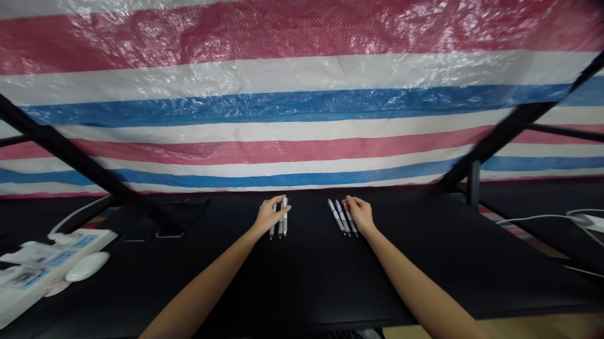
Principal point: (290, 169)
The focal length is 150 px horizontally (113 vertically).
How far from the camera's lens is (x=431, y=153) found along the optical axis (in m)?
0.43

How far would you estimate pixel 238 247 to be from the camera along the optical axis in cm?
30.6

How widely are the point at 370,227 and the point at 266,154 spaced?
340 millimetres

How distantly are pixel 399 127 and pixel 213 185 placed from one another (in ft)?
1.74

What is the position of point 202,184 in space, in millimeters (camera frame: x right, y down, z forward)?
(-271, 61, 460)

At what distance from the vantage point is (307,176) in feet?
1.39

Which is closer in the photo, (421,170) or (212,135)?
(212,135)

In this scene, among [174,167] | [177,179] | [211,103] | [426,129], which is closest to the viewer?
[211,103]

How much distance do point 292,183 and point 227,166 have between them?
19.7cm

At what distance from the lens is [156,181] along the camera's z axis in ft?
1.56

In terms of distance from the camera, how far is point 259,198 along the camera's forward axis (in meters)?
0.56

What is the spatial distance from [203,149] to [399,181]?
24.37 inches

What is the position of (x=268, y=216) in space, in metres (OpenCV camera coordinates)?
(-0.054, 0.157, 0.379)

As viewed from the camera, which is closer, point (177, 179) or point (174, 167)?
point (174, 167)

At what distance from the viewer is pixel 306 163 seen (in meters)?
0.39

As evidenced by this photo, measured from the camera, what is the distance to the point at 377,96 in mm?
267

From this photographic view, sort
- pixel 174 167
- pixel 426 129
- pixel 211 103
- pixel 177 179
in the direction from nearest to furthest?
pixel 211 103 → pixel 426 129 → pixel 174 167 → pixel 177 179

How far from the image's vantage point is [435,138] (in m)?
0.38

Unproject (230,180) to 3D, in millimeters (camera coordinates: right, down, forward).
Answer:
(-174, 40, 435)

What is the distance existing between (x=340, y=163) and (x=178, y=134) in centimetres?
41.1

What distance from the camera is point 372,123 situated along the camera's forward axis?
1.035 ft

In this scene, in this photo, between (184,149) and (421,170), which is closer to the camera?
(184,149)

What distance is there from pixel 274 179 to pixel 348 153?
8.71 inches
